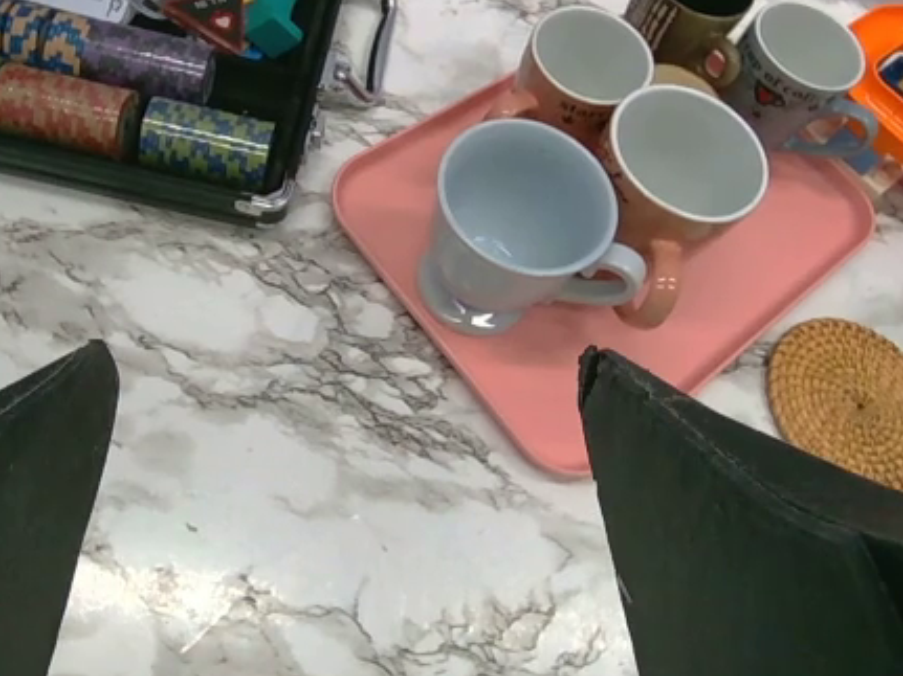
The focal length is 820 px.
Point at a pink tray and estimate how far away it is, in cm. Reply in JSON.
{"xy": [816, 214], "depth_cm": 52.9}
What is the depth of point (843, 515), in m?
0.074
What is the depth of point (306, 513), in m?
0.390
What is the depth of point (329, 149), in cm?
49.3
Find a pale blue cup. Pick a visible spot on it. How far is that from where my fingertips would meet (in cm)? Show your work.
Where the fingertips would meet: pixel (345, 368), depth ≈ 14.9 cm
Pale blue cup: pixel (526, 201), depth ≈ 42.4 cm
Ahead = object depth - fingertip depth = 42.4 - 14.9 = 27.5 cm
Right of the fingertips ≈ 8.2 cm
Down from the fingertips ≈ -5.1 cm
Straight-line distance = √(ahead² + right² + down²) = √(27.5² + 8.2² + (-5.1)²) = 29.1 cm
